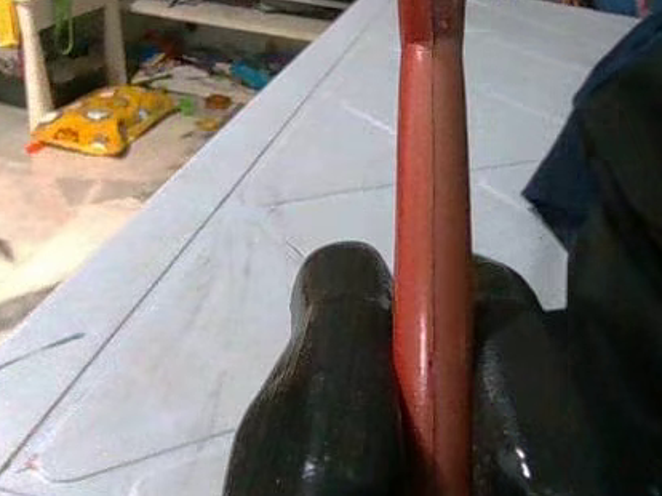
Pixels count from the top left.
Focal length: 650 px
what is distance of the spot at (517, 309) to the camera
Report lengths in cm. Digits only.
7.5

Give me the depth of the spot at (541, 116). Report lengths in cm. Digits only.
42.1

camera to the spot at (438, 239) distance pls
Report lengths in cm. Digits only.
7.3

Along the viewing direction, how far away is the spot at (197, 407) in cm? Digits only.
19.1

